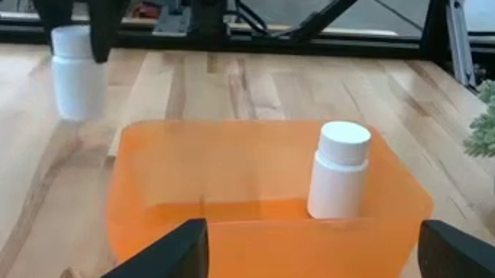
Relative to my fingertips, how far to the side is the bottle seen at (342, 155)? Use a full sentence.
Relative to the jaws, the side-to-side position of the bottle seen at (342, 155) is 0.036 m right.
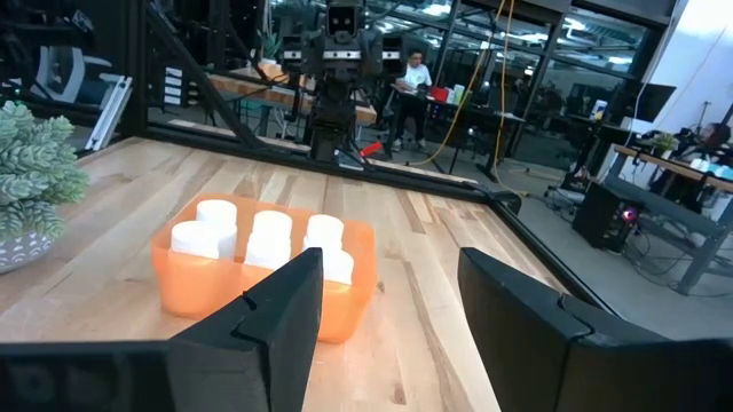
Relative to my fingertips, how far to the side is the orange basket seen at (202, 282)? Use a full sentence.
Relative to the jaws, the side-to-side position of the orange basket seen at (202, 282) is 0.138 m left.
